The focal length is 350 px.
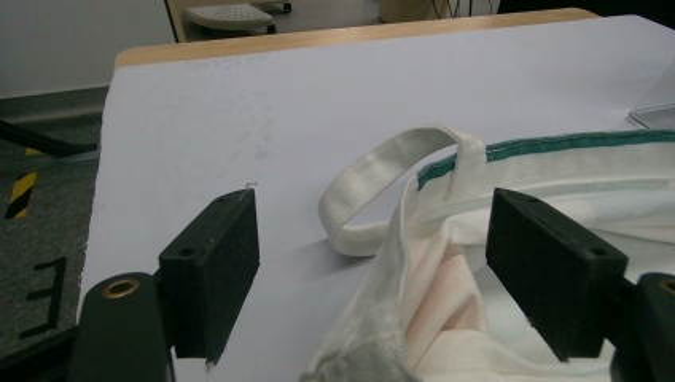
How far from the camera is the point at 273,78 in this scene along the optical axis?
363mm

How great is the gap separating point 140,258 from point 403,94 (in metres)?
0.28

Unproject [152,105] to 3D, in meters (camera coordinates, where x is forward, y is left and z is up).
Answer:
(0.318, 0.172, 0.079)

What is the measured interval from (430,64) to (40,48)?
4.197 ft

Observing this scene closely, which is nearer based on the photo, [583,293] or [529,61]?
[583,293]

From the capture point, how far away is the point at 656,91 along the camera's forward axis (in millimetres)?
337

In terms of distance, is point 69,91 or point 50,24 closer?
point 50,24

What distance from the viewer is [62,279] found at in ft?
2.73

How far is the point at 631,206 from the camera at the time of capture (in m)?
0.20

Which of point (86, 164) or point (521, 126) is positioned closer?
point (521, 126)

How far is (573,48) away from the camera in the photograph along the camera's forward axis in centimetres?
46.4

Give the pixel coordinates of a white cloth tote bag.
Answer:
(472, 226)

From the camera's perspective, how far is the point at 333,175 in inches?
10.63

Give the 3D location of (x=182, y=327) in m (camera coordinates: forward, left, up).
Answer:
(0.068, 0.031, -0.027)

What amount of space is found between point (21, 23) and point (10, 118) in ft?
1.07

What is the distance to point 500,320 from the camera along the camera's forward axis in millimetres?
196

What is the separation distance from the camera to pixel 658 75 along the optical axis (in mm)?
423

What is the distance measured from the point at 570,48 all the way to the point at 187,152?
0.50 meters
